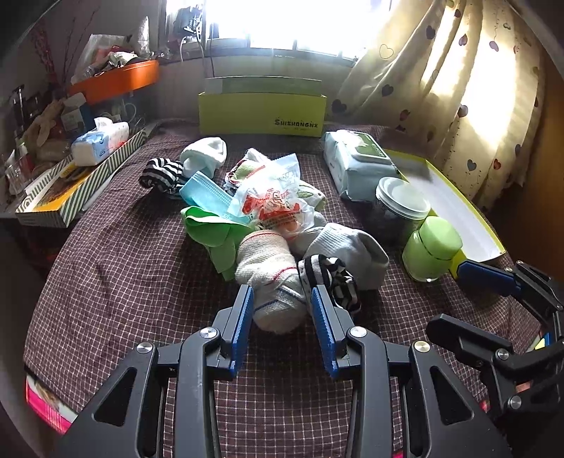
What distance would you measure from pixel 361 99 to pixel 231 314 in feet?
2.28

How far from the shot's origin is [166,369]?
0.207ft

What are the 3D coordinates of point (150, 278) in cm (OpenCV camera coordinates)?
(-12.7, 4.1, 18.2)

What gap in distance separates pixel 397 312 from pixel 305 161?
0.28m

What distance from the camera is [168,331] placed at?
0.15m

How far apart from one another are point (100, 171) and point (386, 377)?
0.46m

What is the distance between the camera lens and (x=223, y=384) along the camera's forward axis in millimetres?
128

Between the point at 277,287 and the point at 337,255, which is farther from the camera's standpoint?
the point at 337,255

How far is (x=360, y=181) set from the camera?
10.04 inches

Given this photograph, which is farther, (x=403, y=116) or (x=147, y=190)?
(x=403, y=116)

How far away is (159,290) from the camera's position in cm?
17.4

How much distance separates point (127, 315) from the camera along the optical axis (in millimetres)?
151

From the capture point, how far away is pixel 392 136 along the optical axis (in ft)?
1.55

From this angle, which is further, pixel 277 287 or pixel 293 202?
pixel 293 202

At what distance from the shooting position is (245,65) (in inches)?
19.48

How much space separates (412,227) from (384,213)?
37 millimetres

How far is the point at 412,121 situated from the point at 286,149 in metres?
0.56

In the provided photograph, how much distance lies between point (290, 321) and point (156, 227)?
190 millimetres

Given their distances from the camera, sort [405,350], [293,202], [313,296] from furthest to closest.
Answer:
[293,202], [313,296], [405,350]

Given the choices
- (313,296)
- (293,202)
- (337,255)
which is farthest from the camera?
(293,202)

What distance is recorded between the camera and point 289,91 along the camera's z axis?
1.233ft

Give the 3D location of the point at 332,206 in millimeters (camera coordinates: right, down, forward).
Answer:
(69, -38, 276)

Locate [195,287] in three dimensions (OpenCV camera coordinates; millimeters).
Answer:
(-78, 47, 183)
